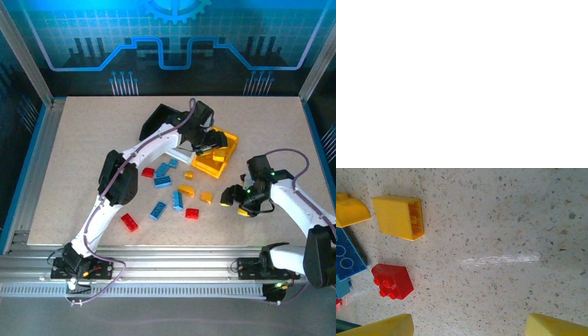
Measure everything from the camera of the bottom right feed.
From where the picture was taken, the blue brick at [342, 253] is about 192 millimetres away.
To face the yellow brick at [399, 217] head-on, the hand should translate 55 millimetres to the left and 43 millimetres up.
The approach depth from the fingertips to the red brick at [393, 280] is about 78 millimetres.
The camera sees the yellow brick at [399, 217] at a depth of 134 millimetres.
